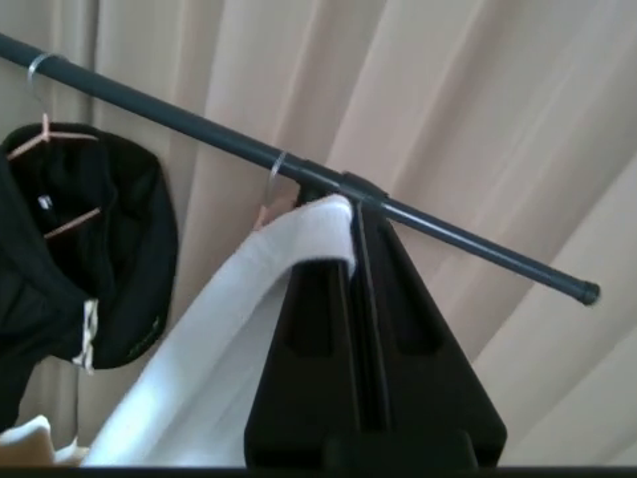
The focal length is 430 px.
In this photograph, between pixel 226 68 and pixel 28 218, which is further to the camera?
pixel 226 68

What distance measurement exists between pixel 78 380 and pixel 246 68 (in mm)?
868

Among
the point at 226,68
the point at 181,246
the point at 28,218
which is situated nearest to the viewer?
the point at 28,218

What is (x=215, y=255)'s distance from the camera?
0.821 meters

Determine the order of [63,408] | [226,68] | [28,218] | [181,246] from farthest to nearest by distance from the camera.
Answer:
[63,408], [181,246], [226,68], [28,218]

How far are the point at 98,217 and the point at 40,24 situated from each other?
324mm

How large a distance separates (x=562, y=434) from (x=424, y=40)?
796 mm

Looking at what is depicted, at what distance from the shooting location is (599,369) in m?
0.755

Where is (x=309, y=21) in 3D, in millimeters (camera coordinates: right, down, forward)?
(-12, -301, 597)

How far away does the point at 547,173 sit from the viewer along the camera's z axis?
60.7cm

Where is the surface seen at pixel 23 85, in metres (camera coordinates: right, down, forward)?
(-0.487, -0.253, 0.700)

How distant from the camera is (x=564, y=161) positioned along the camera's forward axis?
1.943ft

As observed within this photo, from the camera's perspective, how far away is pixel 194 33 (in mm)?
616

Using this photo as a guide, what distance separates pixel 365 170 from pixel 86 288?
1.425 feet

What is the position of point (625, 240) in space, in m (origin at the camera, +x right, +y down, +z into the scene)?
(0.442, 0.003, 0.617)

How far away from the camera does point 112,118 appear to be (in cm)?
69.2

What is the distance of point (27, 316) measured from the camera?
20.18 inches

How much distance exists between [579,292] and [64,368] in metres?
1.074

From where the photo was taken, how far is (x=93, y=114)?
69.1 centimetres

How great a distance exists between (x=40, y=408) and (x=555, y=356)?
129.1 cm

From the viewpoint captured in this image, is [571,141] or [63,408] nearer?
[571,141]

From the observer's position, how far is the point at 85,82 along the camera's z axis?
423mm
